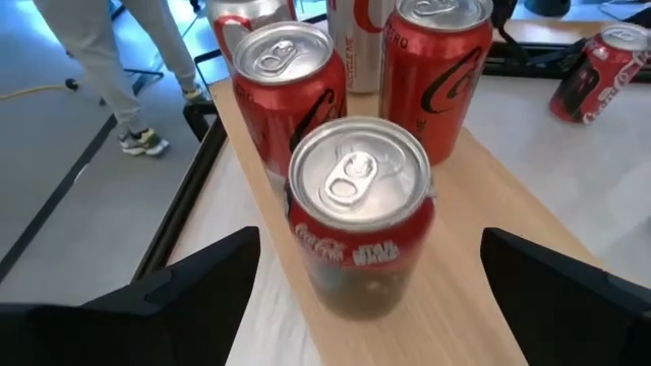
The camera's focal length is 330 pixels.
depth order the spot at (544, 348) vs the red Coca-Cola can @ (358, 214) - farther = red Coca-Cola can @ (358, 214)
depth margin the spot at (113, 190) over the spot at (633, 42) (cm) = 116.5
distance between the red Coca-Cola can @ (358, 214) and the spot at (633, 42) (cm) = 47.4
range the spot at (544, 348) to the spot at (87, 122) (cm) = 229.1
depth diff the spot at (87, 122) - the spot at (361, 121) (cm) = 170.0
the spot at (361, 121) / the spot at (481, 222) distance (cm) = 15.4
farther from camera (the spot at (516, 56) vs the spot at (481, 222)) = spot at (516, 56)
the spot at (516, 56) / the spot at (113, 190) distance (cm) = 168.8
